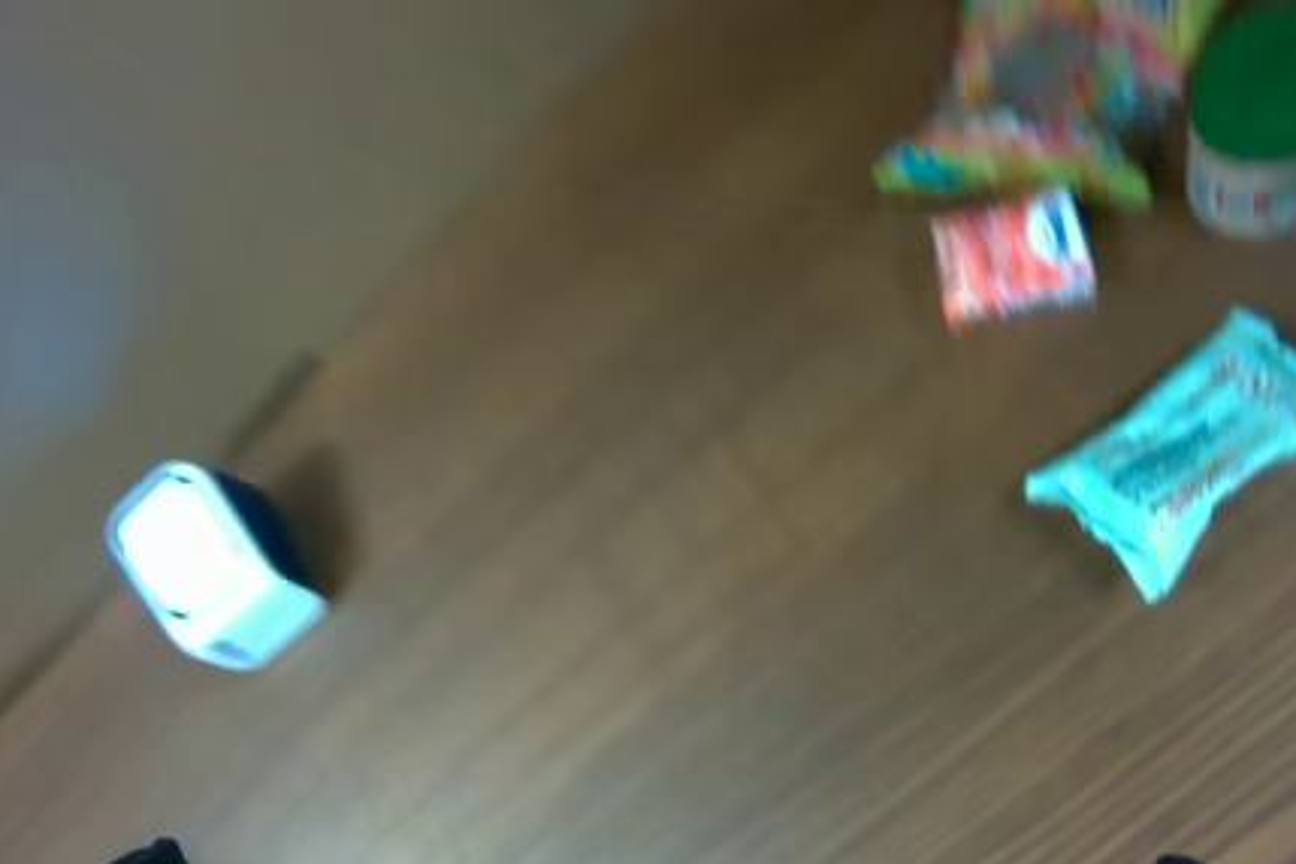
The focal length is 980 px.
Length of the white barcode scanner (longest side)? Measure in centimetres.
14.6cm
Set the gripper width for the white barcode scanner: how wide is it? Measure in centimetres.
10.2cm
